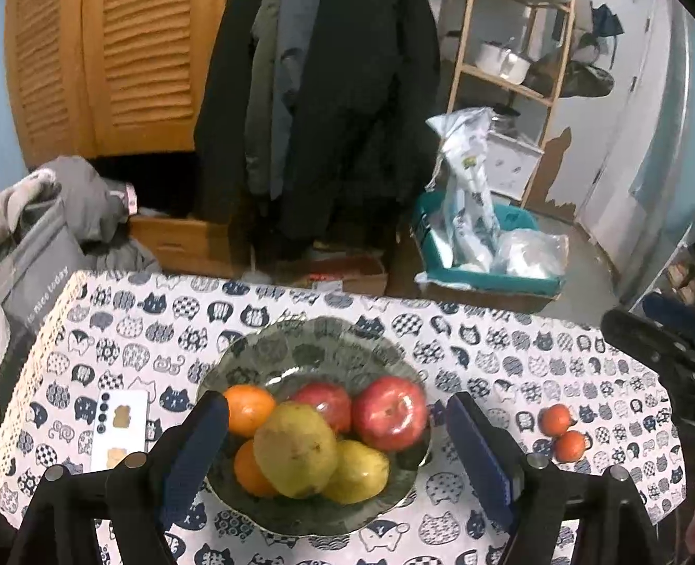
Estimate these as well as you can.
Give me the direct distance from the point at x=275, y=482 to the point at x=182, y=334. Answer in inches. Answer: about 10.1in
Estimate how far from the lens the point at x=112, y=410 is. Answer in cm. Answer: about 28.6cm
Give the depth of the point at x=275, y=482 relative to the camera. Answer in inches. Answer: about 8.2in
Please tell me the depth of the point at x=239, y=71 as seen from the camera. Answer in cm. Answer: about 45.8cm
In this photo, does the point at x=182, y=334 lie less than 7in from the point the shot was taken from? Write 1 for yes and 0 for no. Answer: 0
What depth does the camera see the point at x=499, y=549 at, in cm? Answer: about 22.8cm
